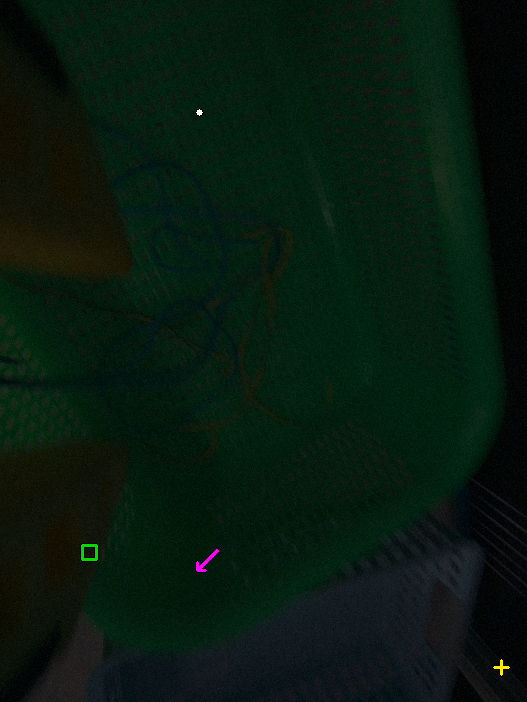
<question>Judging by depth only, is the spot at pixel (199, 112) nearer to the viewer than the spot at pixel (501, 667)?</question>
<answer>Yep</answer>
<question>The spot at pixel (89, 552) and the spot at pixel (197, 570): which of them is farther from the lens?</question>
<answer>The spot at pixel (197, 570)</answer>
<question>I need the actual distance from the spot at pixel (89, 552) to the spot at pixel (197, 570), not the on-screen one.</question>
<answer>Around 21.9 cm</answer>
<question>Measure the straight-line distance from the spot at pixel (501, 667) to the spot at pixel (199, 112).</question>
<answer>Around 67.3 cm</answer>
